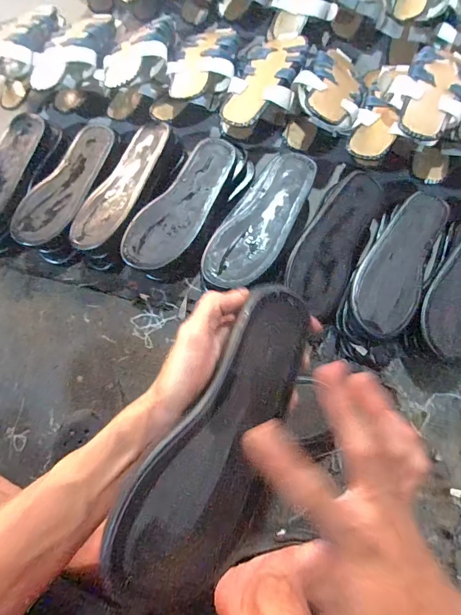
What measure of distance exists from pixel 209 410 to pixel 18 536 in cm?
16.7

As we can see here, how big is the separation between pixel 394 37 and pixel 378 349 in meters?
0.607

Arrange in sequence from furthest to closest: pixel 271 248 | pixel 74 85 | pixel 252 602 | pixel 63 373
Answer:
pixel 74 85 → pixel 63 373 → pixel 271 248 → pixel 252 602

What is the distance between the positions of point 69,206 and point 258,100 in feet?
1.157

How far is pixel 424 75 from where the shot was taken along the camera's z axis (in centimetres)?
52.9

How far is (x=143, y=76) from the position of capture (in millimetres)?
643

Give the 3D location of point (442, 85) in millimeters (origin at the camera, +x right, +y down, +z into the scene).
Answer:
(319, -333, 526)

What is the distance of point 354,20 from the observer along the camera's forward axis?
26.77 inches

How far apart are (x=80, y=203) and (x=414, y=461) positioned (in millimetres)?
573

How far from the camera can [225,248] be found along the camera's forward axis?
1.703ft

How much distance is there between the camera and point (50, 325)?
61.7 cm

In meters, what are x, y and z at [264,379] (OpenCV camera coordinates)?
(0.027, 0.056, 0.272)

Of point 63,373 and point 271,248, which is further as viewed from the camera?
point 63,373

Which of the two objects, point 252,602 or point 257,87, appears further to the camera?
point 257,87

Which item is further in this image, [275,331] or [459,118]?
[459,118]

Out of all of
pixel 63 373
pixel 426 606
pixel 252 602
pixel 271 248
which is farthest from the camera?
pixel 63 373

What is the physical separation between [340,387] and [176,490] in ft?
0.412

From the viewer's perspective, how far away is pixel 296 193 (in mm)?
531

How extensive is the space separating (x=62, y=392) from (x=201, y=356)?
16.50 inches

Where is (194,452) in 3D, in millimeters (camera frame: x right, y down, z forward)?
(-24, 98, 237)

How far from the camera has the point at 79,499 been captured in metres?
0.261

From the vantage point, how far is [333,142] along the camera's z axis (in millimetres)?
645

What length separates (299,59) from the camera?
57.5 cm
